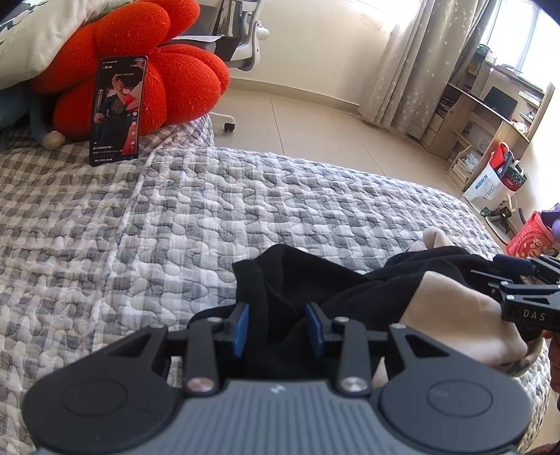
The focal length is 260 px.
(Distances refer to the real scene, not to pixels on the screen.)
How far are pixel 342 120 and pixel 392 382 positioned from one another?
2144 mm

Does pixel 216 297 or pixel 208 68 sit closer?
pixel 216 297

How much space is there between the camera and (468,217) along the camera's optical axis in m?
0.43

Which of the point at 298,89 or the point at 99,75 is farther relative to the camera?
the point at 298,89

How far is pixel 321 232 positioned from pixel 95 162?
32.4 cm

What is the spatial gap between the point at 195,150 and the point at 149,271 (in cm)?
20.3

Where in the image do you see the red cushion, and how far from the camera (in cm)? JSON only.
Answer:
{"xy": [168, 70], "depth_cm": 32.2}

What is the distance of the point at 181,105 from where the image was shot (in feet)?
1.15

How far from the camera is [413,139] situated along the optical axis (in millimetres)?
2120

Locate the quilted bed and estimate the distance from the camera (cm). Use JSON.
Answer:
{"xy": [175, 228], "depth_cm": 24.6}

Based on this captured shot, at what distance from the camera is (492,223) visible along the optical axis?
1425 millimetres

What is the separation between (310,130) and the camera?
5.130 ft

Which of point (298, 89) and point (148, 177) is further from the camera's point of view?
point (298, 89)

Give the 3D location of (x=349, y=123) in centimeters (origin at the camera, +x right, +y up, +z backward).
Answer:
(58.7, 99.2, -187.9)

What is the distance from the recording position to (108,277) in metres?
0.19

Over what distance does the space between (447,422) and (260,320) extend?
0.13 m

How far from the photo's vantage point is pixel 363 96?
1983 millimetres

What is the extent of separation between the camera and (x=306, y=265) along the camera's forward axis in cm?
20.1

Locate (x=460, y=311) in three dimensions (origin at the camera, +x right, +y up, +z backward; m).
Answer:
(0.132, -0.047, -0.150)
